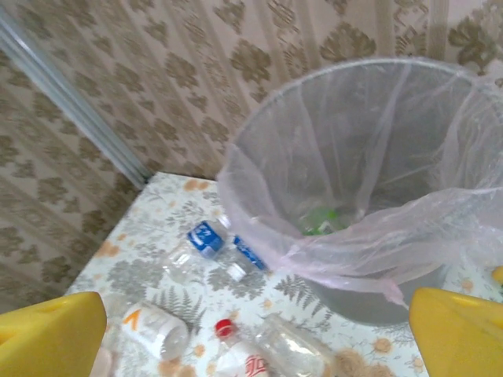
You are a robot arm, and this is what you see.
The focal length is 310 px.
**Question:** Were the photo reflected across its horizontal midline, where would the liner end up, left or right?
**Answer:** Right

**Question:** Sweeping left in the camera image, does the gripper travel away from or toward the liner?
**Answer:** Away from

